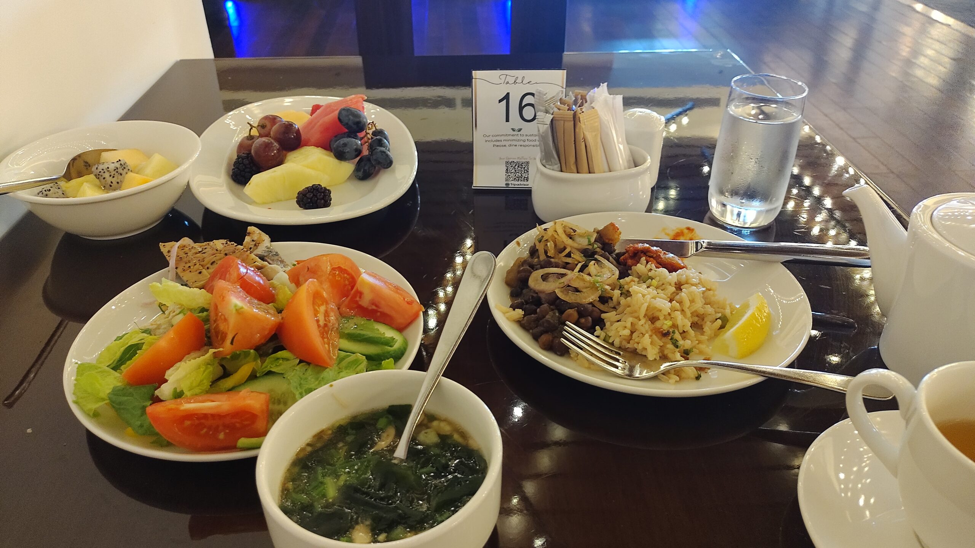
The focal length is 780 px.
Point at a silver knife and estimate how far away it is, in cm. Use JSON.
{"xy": [761, 250], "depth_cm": 51.1}
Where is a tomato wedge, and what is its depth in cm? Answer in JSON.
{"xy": [211, 419], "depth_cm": 37.4}
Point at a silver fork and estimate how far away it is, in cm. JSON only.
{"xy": [655, 367], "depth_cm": 43.4}
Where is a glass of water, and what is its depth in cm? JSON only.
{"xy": [756, 148], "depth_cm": 57.3}
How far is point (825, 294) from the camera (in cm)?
52.0
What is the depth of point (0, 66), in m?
0.606
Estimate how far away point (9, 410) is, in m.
0.430
